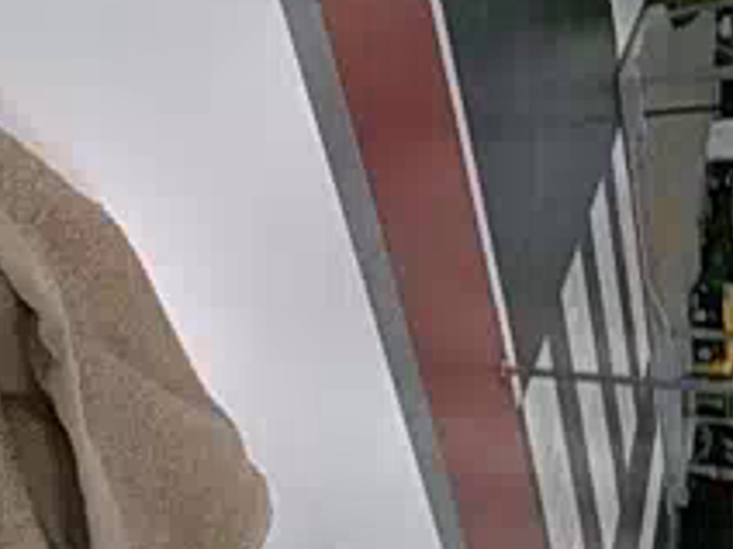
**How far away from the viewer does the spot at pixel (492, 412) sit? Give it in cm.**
345.1 cm.

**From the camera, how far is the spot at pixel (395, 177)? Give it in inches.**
101.2 in.

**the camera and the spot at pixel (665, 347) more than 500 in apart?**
No.

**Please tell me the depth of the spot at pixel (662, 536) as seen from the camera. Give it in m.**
7.525 m.

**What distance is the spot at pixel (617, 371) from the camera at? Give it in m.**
5.840 m.

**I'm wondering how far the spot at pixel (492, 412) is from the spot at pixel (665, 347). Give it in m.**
4.932 m.

